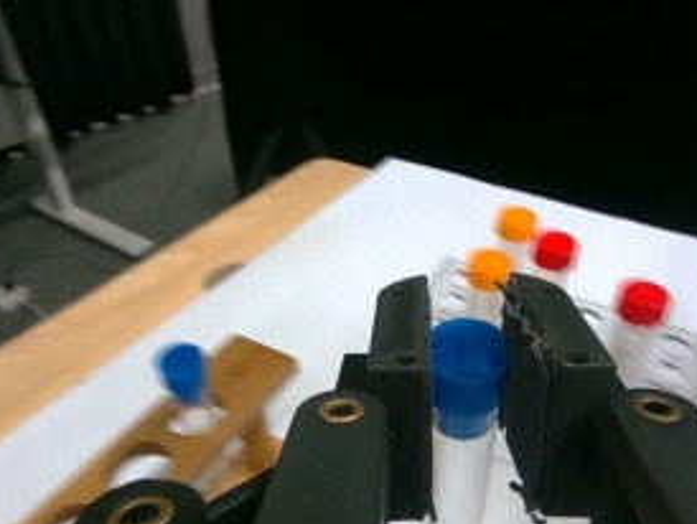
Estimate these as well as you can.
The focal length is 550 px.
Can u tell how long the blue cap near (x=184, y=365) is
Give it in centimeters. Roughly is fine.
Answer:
2 cm.
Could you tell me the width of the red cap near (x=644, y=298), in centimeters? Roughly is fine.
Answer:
2 cm.
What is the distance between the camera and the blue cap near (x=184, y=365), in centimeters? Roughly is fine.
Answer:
19 cm.
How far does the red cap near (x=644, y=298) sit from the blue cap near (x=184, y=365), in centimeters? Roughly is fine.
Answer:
18 cm.
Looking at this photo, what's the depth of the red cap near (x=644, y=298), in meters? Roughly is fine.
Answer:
0.23 m.
